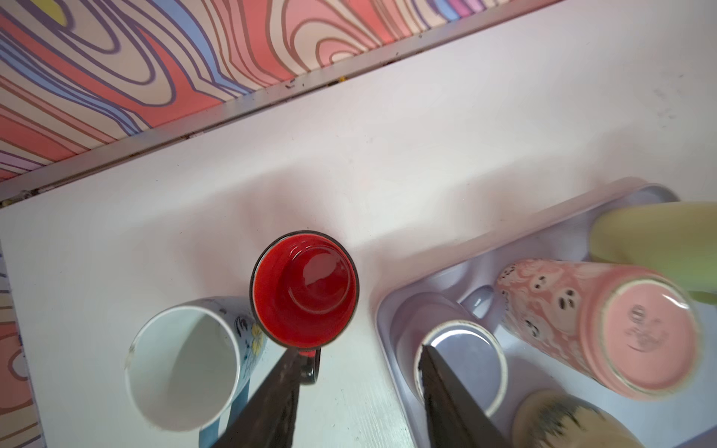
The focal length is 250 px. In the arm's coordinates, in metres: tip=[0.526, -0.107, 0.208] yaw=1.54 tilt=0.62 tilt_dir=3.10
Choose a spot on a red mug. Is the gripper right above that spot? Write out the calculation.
Red mug: pixel (304, 288)
Where the gripper would land: (356, 310)
Gap right in the image ≈ -0.057 m
Gap up in the image ≈ 0.009 m
Image right, in the arm's axes = (cos(yaw), sin(yaw)) = (cos(1.54), sin(1.54)) = (0.031, 1.000)
Image up, in the arm's axes = (-sin(yaw), cos(yaw)) = (-1.000, 0.031)
Move = gap right · image right + gap up · image up = -0.057 · (0.031, 1.000) + 0.009 · (-1.000, 0.031) = (-0.011, -0.057) m
Target = tip + move = (0.526, -0.107) + (-0.011, -0.057) = (0.515, -0.164) m
Distance to move = √((-0.011)² + (-0.057)²) = 0.058 m
Lined up (within 0.02 m)? 0.058 ≥ 0.02, so no
